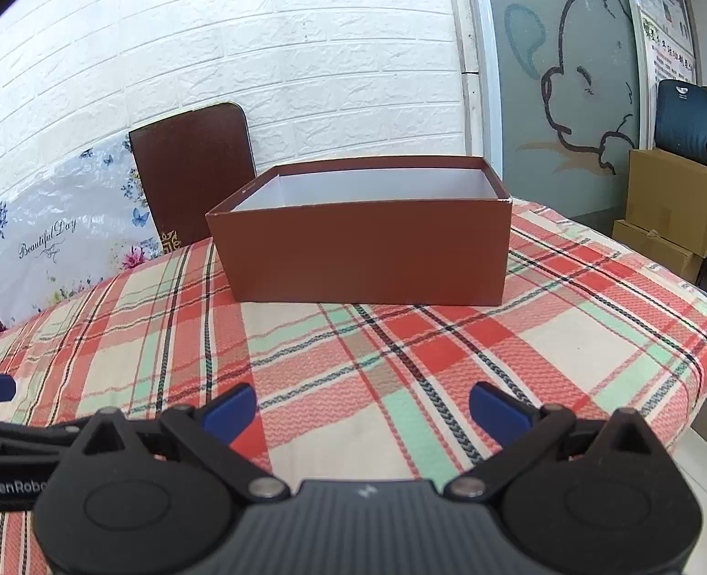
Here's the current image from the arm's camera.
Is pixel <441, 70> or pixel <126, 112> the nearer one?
Pixel <126, 112>

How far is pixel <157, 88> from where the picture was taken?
45.8 cm

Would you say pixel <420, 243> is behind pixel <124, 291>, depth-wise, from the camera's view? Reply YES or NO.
NO

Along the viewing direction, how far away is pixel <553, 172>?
82.5 cm

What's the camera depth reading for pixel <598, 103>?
77.4 cm

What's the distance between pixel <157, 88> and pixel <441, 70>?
57.6 cm

